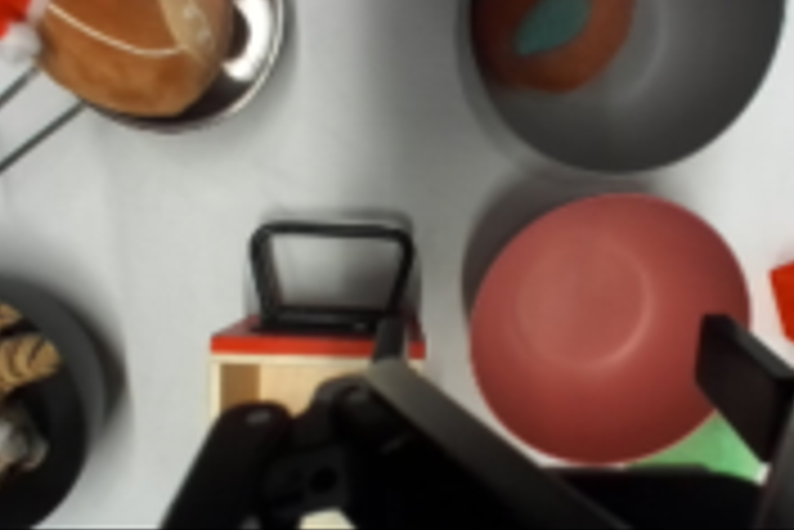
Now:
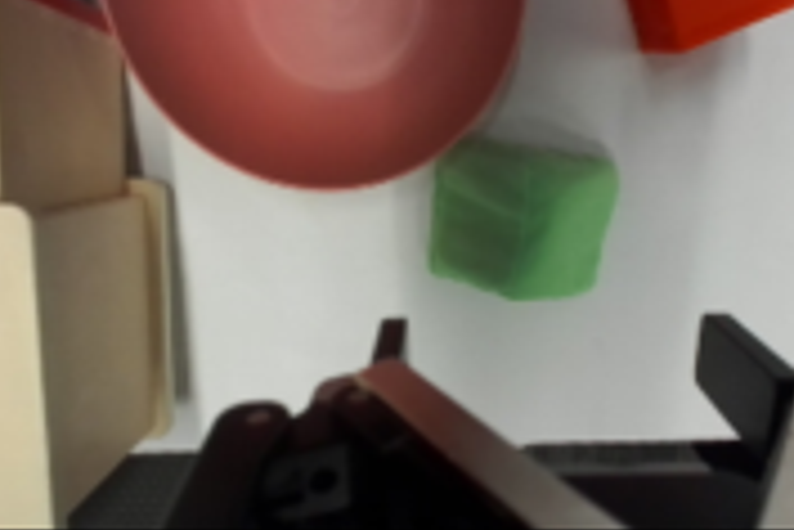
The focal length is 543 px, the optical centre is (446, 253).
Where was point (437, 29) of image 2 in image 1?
[644, 326]
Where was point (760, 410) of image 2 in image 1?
on the gripper
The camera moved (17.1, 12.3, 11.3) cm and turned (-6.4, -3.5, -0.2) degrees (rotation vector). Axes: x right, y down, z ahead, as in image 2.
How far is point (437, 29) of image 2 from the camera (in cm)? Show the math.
In image 1: (644, 326)
Lens distortion: small
With the camera's turn undone = (644, 326) rotated by (6.4, 3.5, 0.2) degrees = (680, 267)
Parallax in x = 680 - 437 = 243 px
Pixels from centre = 680 - 446 = 234 px
Depth = (focal length × move right - pixels from centre × move ahead) / parallax = (543 × 17.1 - 234 × 11.3) / 243 = (9285.3 - 2644.2) / 243 = 6641.1 / 243 = 27.3 cm
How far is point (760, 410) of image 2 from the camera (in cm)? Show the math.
In image 1: it moves with the camera, so can't triangulate
Depth by eye ≈ 11.8 cm
